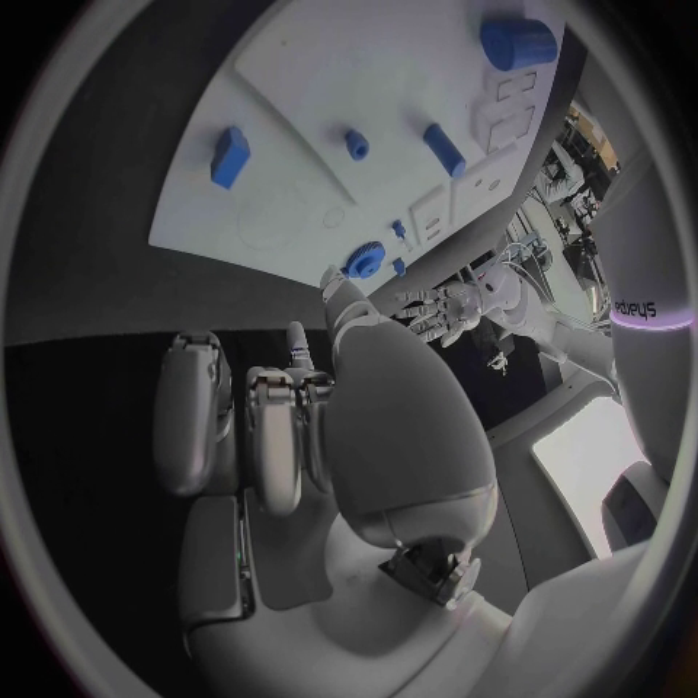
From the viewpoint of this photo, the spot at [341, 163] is 0.117 metres away.
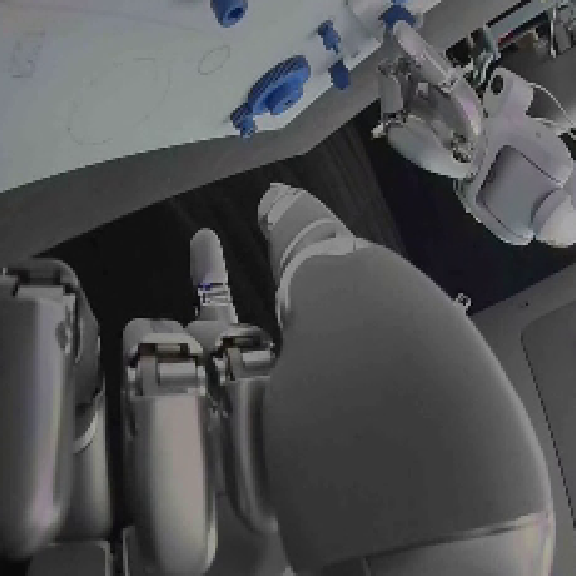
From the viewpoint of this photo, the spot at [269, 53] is 0.225 metres away.
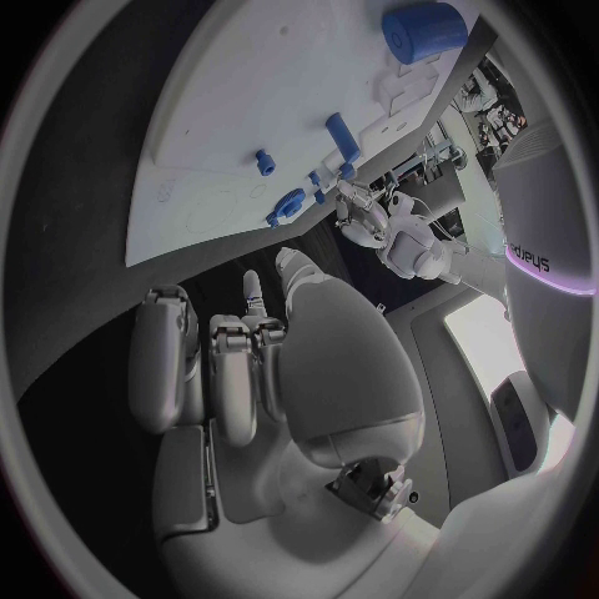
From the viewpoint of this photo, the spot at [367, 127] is 0.178 metres away.
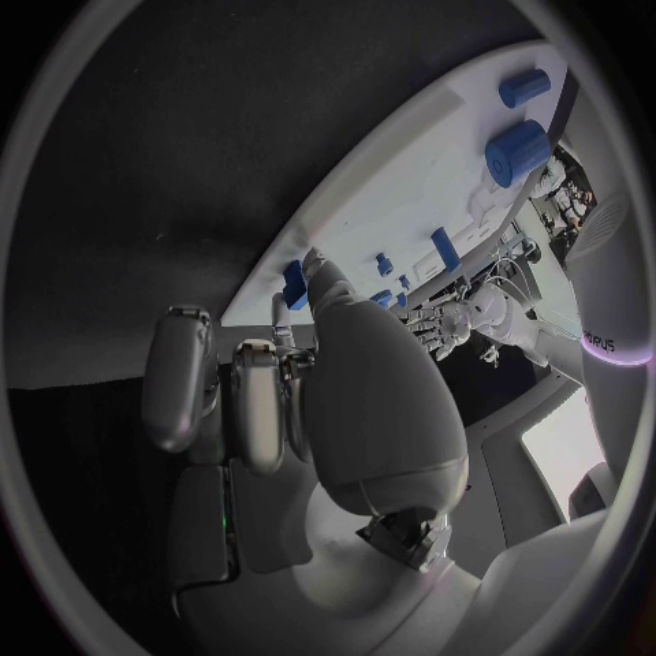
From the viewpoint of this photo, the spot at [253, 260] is 0.123 metres away.
